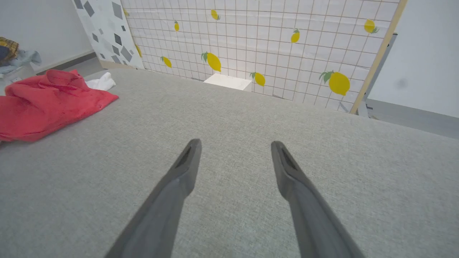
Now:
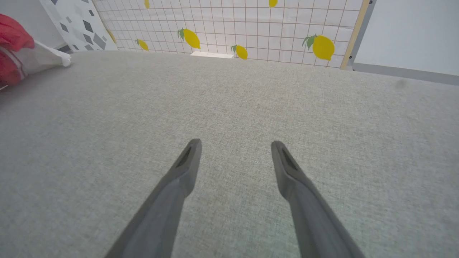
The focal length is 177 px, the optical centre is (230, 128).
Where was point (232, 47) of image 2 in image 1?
[251, 73]
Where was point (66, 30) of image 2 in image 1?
[97, 40]
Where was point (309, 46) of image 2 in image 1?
[325, 81]
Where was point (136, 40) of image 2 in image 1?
[161, 57]
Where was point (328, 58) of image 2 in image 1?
[343, 94]
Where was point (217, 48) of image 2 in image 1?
[236, 72]
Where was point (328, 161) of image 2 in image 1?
[353, 213]
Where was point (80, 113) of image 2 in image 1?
[126, 136]
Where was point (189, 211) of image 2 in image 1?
[233, 246]
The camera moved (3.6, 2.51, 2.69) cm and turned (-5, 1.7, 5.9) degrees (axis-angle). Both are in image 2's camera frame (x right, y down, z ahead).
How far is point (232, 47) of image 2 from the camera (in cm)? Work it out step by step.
In image 1: (251, 73)
Lens distortion: small
Without the rotation = (251, 73) rotated by (5, -1.7, -5.9) degrees = (240, 54)
Shift in x = 240 - 232 = 8 px, too small to triangulate
Estimated depth ~ 80.2 cm
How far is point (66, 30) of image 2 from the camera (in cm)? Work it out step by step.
In image 1: (97, 40)
Lens distortion: too large to triangulate
Estimated depth ~ 112.3 cm
